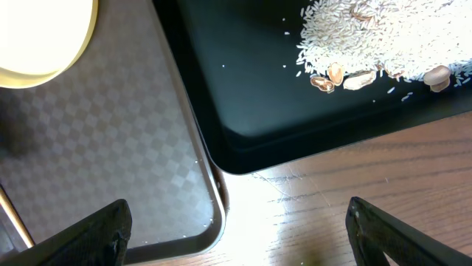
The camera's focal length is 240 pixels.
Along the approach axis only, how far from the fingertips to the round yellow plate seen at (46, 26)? 18.5 centimetres.
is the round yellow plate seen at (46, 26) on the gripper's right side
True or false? False.
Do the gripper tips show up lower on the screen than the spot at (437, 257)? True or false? False.
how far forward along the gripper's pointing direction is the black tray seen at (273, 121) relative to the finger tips 14.3 centimetres.
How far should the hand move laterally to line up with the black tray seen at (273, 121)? 3.7 centimetres to the right.
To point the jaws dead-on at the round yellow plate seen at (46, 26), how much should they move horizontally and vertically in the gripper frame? 18.7 centimetres to the left and 6.9 centimetres up.
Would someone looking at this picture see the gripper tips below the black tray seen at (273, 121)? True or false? True.
